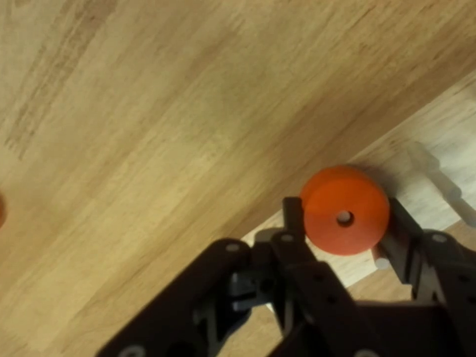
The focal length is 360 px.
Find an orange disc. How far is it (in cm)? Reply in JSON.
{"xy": [346, 204], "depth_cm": 14.9}
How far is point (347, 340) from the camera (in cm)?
7.3
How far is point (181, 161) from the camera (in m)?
0.187
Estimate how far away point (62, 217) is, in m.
0.206
